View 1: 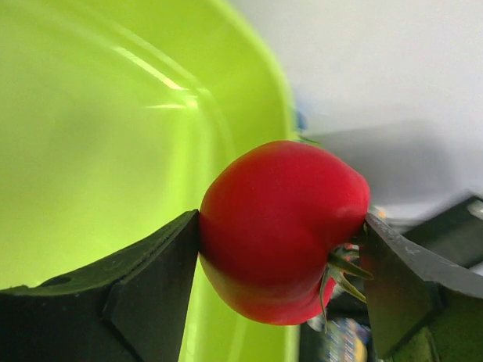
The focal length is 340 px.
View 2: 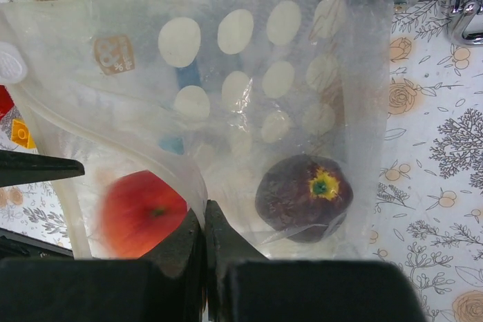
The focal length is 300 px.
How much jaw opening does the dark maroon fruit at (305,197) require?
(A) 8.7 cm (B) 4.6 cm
(A)

